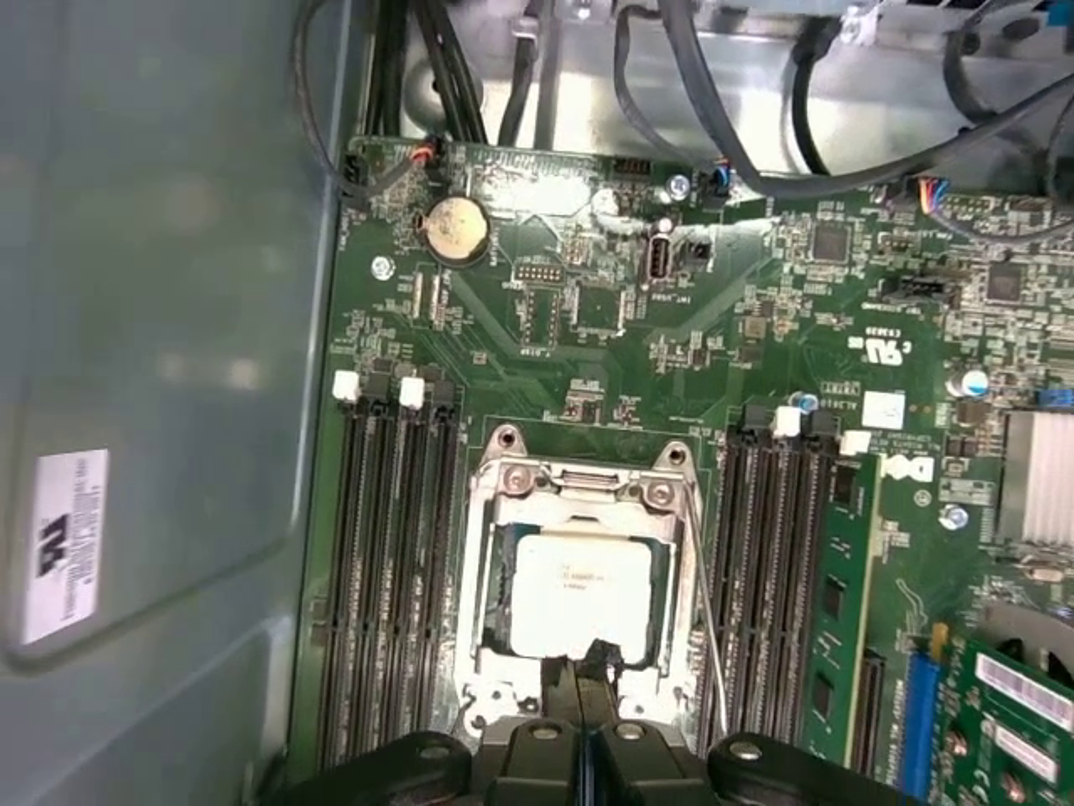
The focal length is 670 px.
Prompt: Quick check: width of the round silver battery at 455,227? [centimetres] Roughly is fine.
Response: 2 cm

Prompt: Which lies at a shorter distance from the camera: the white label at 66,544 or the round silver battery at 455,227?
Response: the white label

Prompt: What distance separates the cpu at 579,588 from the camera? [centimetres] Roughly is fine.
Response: 21 cm

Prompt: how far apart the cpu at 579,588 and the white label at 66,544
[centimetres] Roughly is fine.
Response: 14 cm

